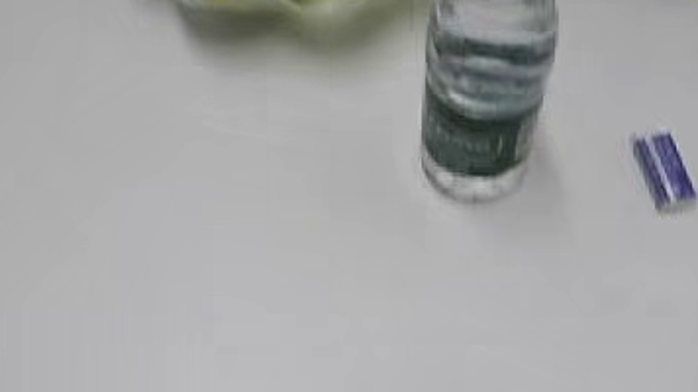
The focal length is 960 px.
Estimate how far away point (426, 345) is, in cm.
46.8
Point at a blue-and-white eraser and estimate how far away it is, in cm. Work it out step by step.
Position in the image: (657, 157)
Edge pixels: (649, 135), (680, 209)
Size in the image = √((680 − 649)² + (209 − 135)²) = 80 px
Physical size ≈ 4.5 cm
Distance from the camera = focal length × physical size ÷ size in the image = 960 × 4.5 ÷ 80 = 54.0 cm
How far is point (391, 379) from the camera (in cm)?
45.8
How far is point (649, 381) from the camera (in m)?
0.468
